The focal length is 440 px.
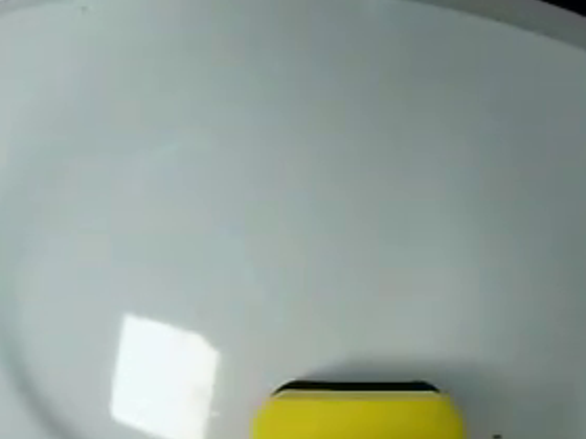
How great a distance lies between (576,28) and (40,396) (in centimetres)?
23.3

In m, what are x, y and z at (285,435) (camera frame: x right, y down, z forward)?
(-0.003, 0.046, 0.087)

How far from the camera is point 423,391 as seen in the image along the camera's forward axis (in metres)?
0.089

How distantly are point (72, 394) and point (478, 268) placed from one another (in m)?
0.139

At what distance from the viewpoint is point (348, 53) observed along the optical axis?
5.33 inches

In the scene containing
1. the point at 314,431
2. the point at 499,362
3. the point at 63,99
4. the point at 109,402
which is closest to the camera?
the point at 314,431

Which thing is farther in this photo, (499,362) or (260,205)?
(260,205)

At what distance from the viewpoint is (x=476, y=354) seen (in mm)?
110

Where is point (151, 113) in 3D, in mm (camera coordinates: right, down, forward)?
(-49, -38, 145)

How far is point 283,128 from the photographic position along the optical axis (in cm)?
13.4

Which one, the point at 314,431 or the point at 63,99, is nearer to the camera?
the point at 314,431

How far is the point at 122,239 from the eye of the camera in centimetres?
13.8

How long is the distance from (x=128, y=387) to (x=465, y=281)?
0.358 feet

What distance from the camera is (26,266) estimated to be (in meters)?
0.145

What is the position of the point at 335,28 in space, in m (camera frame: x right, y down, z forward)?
(0.012, -0.065, 0.138)

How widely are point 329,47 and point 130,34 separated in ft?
0.259

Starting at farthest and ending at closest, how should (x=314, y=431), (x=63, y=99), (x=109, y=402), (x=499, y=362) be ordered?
(x=63, y=99)
(x=109, y=402)
(x=499, y=362)
(x=314, y=431)

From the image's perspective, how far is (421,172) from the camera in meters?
0.123

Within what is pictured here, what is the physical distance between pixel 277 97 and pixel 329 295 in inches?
2.52

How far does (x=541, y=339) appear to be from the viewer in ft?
0.352

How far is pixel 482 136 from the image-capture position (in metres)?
0.122

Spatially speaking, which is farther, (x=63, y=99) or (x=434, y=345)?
(x=63, y=99)

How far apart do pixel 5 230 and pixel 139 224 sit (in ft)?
0.222
